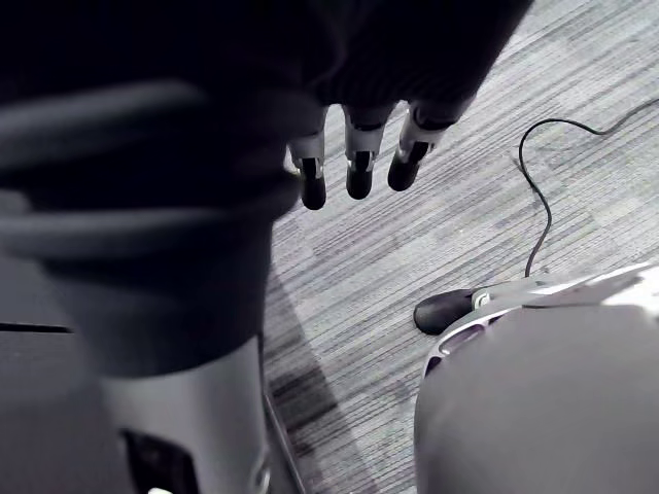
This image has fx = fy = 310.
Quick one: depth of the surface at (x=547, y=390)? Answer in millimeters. 105
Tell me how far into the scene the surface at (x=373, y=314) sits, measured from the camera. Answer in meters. 0.595
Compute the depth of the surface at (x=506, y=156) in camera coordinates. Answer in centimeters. 60.6
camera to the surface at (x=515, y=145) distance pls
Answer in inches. 23.9
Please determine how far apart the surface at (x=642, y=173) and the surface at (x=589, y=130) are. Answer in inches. 4.6
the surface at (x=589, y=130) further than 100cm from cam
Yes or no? no
